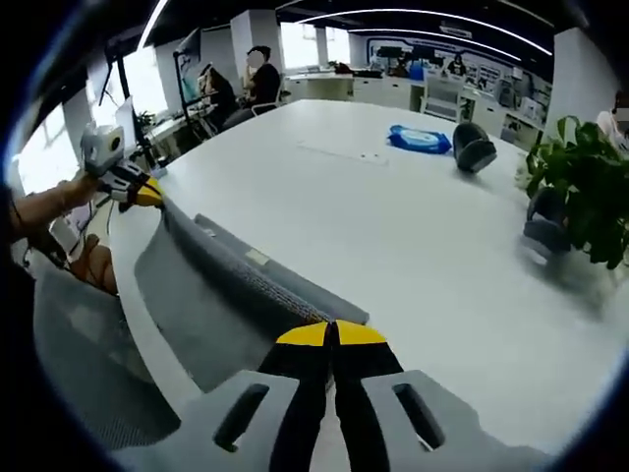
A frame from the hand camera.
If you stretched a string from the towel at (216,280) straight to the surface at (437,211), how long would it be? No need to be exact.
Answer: 35 centimeters
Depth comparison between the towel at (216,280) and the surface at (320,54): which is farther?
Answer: The surface at (320,54)
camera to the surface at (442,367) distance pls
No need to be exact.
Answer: 16 centimeters
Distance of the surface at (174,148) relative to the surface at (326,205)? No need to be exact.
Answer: 303 centimeters
